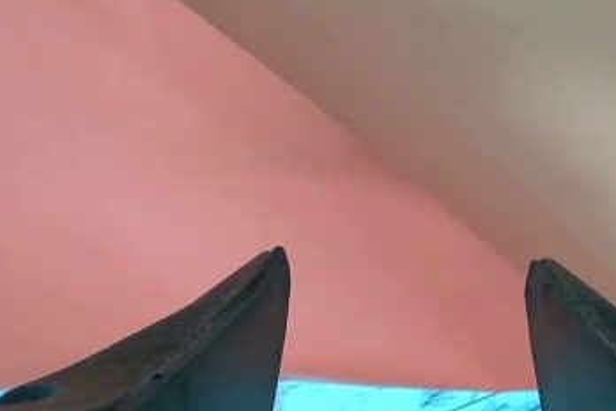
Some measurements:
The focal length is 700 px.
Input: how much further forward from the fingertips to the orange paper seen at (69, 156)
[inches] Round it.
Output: 3 inches.
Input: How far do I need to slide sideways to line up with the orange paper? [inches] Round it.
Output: 5 inches left.
